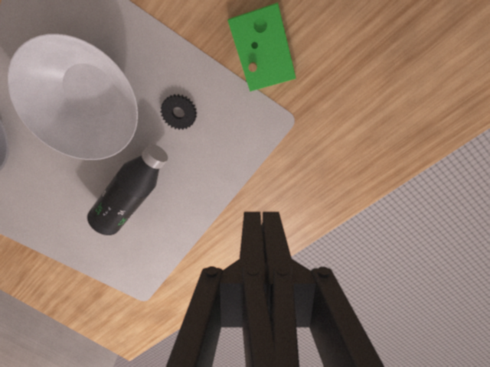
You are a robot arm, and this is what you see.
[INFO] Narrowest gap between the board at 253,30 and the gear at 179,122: 7.1 centimetres
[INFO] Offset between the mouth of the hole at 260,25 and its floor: 0.4 centimetres
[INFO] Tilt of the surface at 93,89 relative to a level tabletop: 0°
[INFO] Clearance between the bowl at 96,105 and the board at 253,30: 12.2 centimetres
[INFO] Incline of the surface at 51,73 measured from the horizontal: 41°
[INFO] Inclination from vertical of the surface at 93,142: 44°
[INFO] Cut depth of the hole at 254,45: 0.6 centimetres
